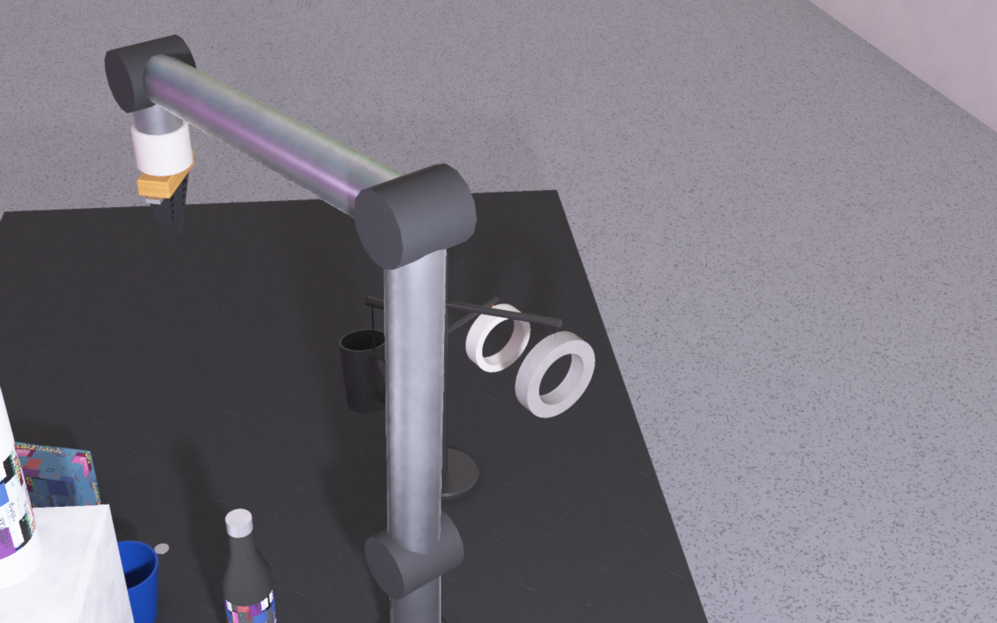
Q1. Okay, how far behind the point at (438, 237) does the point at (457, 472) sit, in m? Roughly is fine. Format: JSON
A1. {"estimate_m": 0.7}

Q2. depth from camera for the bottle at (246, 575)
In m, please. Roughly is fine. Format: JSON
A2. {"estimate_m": 1.4}

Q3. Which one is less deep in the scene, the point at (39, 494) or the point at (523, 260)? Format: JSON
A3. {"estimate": "point at (39, 494)"}

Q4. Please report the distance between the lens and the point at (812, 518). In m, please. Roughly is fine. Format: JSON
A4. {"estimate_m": 2.8}

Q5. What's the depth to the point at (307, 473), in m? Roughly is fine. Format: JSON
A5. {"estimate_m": 1.8}

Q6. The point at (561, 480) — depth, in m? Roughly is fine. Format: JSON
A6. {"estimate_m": 1.8}

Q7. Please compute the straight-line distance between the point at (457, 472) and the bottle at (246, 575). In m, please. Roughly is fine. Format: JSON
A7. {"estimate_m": 0.4}

